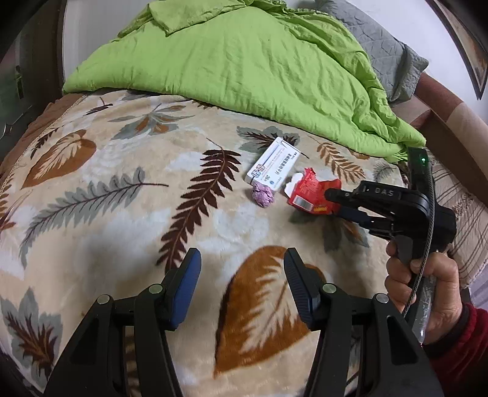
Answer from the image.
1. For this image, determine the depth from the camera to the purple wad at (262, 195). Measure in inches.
about 9.7 inches
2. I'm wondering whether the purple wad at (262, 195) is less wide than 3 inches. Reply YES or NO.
YES
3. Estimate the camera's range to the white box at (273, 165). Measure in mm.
about 290 millimeters
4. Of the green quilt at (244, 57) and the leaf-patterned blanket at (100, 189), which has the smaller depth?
the leaf-patterned blanket
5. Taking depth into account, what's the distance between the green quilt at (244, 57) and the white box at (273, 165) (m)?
about 0.325 meters
